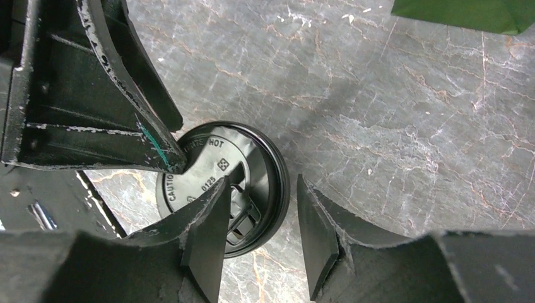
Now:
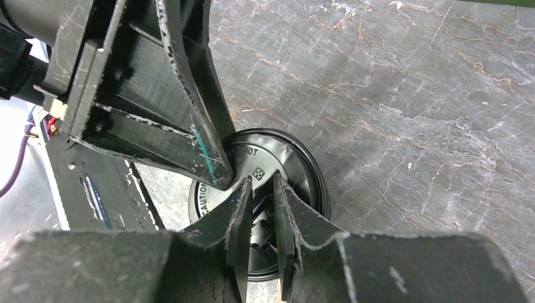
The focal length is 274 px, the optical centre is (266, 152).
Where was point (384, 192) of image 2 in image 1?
[349, 197]
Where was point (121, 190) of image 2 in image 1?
[81, 215]
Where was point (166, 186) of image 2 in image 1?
[133, 206]
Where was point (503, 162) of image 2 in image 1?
[444, 164]
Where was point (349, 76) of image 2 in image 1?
[310, 88]
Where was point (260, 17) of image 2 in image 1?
[217, 25]
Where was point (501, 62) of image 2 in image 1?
[438, 75]
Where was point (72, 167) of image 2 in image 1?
[16, 194]
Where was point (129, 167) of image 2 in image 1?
[87, 189]
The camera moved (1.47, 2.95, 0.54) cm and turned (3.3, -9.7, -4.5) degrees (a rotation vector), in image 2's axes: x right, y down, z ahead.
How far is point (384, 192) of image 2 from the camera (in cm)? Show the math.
In image 1: (349, 197)
Lens distortion: small
With the camera's turn undone = (349, 197) rotated by (-3.3, 9.7, 4.5) degrees = (399, 226)
Disparity in y = 226 - 192 = 34 px
Pixels from centre = 226 - 152 = 74 px
Depth = (focal length * move down - pixels from centre * move ahead) / disparity = (274 * 2.95 - 74 * 0.54) / 34 = (808.3 - 39.96) / 34 = 768.34 / 34 = 22.6 cm
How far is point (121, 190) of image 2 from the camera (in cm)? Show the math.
In image 1: (81, 215)
Lens distortion: small
With the camera's turn undone = (81, 215) rotated by (-3.3, 9.7, 4.5) degrees = (136, 213)
Disparity in y = 213 - 190 = 23 px
Pixels from centre = 213 - 152 = 61 px
Depth = (focal length * move down - pixels from centre * move ahead) / disparity = (274 * 2.95 - 61 * 0.54) / 23 = (808.3 - 32.94) / 23 = 775.36 / 23 = 33.7 cm
